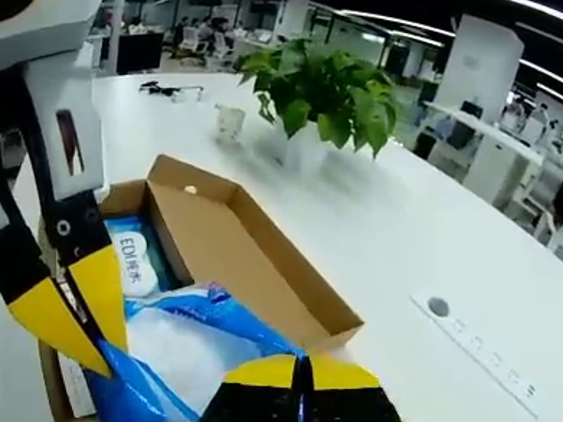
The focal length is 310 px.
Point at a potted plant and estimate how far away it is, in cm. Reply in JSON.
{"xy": [313, 92], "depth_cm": 56.6}
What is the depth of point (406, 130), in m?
4.265
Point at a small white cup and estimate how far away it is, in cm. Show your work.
Pixel: (231, 118)
Edge pixels: (228, 142), (232, 107)
Size in pixels = √((232 - 228)² + (142 - 107)²) = 35 px
Actual size ≈ 8.9 cm
Depth = focal length × actual size / size in pixels = 310 × 8.9 / 35 = 78.8 cm
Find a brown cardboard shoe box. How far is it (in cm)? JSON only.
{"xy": [218, 236], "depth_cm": 37.5}
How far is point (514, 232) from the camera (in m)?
0.731
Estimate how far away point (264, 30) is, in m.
5.598
